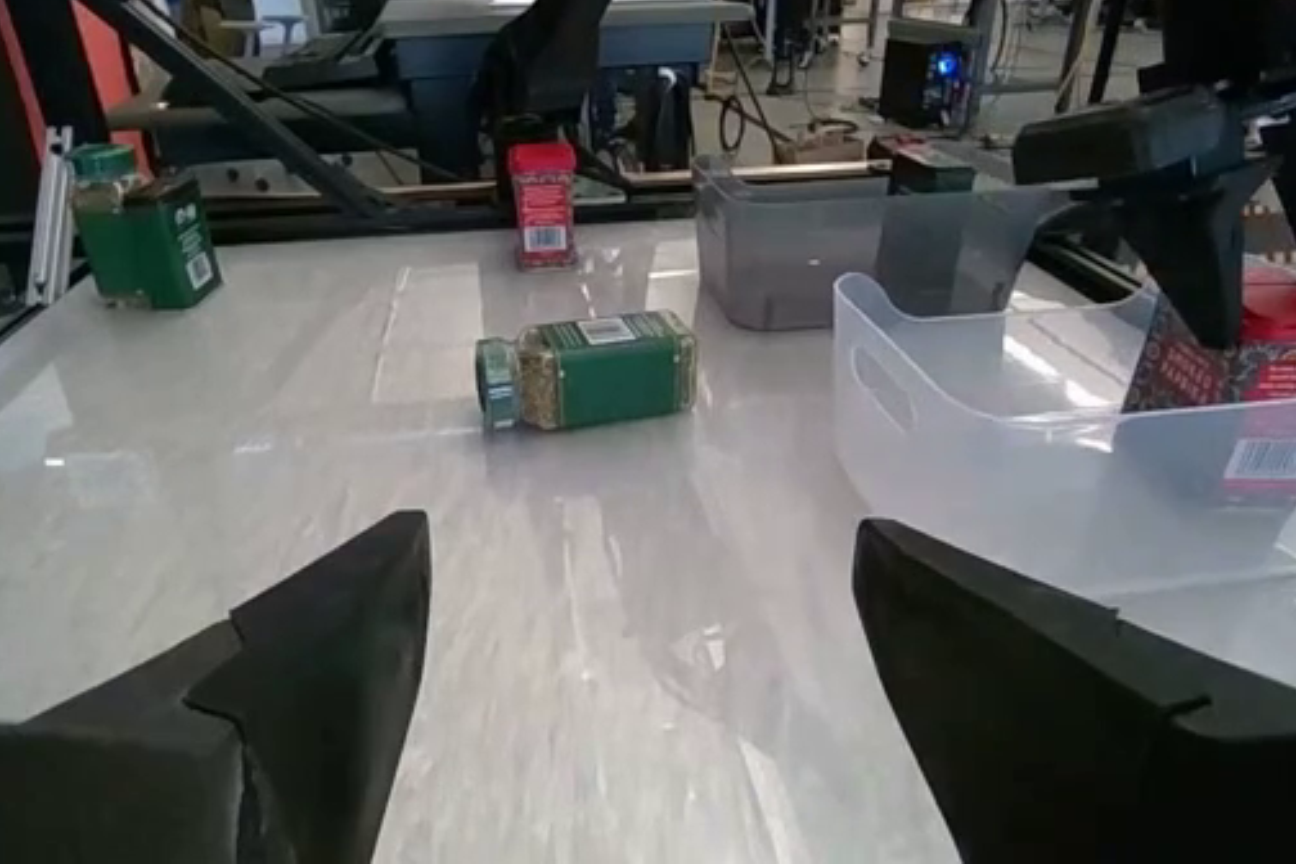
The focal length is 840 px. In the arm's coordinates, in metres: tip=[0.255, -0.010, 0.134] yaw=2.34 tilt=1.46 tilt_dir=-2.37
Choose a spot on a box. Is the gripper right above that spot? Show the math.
Box: at (1276, 361)
Spot straight below the gripper: below the image
Error right in the image ≈ 0.251 m
Error up in the image ≈ 0.190 m
Image right, in the arm's axes = (cos(yaw), sin(yaw)) = (cos(2.34), sin(2.34)) = (-0.696, 0.718)
Image up, in the arm's axes = (-sin(yaw), cos(yaw)) = (-0.718, -0.696)
Move = error right × image right + error up × image up = 0.251 × (-0.696, 0.718) + 0.190 × (-0.718, -0.696) = (-0.311, 0.048) m
Target = tip + move = (0.255, -0.010) + (-0.311, 0.048) = (-0.056, 0.038) m
Length of the move = √((-0.311)² + 0.048²) = 0.315 m
Lined up (within 0.02 m)? 0.315 ≥ 0.02, so no
